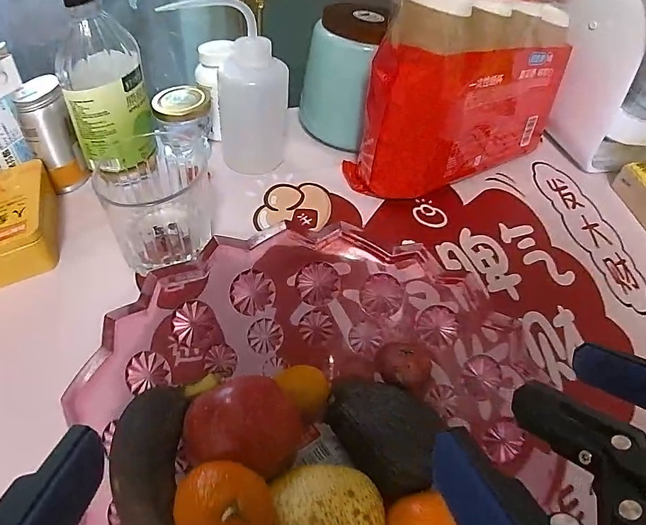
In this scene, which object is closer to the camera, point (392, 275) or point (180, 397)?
point (180, 397)

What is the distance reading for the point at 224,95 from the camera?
0.345 m

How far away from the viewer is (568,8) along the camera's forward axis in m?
0.401

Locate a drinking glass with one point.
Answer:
(154, 218)

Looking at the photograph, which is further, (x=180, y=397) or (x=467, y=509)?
(x=180, y=397)

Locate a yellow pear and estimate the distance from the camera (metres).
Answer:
(322,523), 0.171 metres

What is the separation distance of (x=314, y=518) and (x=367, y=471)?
0.169ft

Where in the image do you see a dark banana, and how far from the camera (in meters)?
(151, 491), 0.171 meters

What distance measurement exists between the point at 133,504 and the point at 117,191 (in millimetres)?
269

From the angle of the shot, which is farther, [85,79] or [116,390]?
[85,79]

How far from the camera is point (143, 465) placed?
179 millimetres

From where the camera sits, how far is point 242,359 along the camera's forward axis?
0.270m

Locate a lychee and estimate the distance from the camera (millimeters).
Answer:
(403, 362), 255 millimeters

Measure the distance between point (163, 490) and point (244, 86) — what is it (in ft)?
0.992

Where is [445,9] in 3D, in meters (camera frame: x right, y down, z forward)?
(0.095, -0.187, 0.275)

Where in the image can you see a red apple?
(244, 425)

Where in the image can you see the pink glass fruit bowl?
(193,284)

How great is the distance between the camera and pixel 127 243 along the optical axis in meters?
0.294

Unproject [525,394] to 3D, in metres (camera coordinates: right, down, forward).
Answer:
(0.073, 0.044, 0.137)

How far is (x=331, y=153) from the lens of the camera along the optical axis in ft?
1.437

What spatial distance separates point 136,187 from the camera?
1.169 ft

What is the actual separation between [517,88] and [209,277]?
34.0 centimetres

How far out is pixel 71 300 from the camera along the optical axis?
30.1 cm
